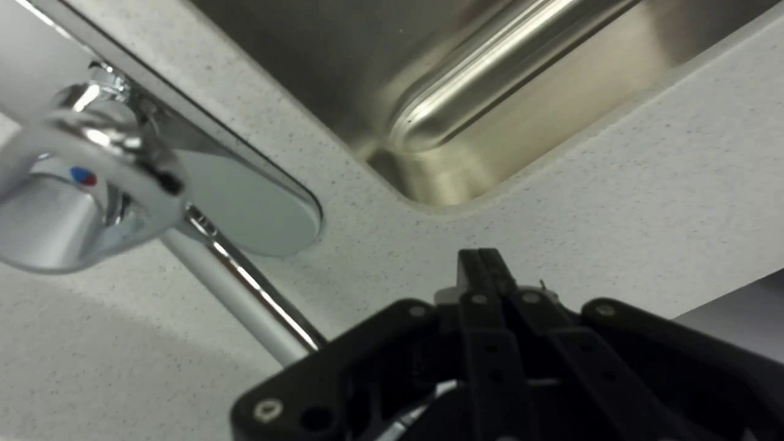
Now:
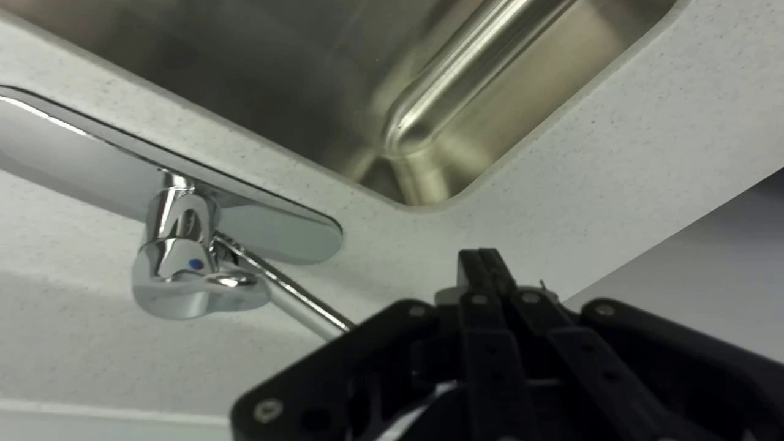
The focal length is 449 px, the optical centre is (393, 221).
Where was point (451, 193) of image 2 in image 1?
[466, 197]
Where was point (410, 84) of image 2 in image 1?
[431, 71]
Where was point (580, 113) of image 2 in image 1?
[654, 111]
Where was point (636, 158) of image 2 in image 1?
[697, 192]
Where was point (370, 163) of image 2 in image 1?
[372, 153]
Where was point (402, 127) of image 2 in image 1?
[412, 120]
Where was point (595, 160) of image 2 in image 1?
[651, 183]
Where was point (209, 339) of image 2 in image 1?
[110, 339]
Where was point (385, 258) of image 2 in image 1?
[369, 268]
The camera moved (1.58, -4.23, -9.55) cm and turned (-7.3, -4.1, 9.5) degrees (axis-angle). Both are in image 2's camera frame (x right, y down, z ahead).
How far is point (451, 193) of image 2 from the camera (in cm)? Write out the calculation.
In image 1: (466, 197)
Lens distortion: small
Without the rotation = (466, 197) rotated by (7.3, 4.1, -9.5) degrees = (491, 123)
Shift in y = 123 - 193 = -70 px
Pixels from centre = 123 - 221 = -98 px
Depth = (focal length * move down - pixels from centre * move ahead) / shift = (449 * (-4.23) - (-98) * (-9.55)) / (-70) = (-1899.27 - 935.9) / (-70) = -2835.17 / (-70) = 40.5 cm
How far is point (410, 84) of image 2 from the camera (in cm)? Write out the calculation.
In image 1: (431, 71)
Lens distortion: small
Without the rotation = (431, 71) rotated by (7.3, 4.1, -9.5) degrees = (435, -4)
Shift in y = -4 - 84 = -88 px
Pixels from centre = -4 - 221 = -225 px
Depth = (focal length * move down - pixels from centre * move ahead) / shift = (449 * (-4.23) - (-225) * (-9.55)) / (-88) = (-1899.27 - 2148.75) / (-88) = -4048.02 / (-88) = 46.0 cm
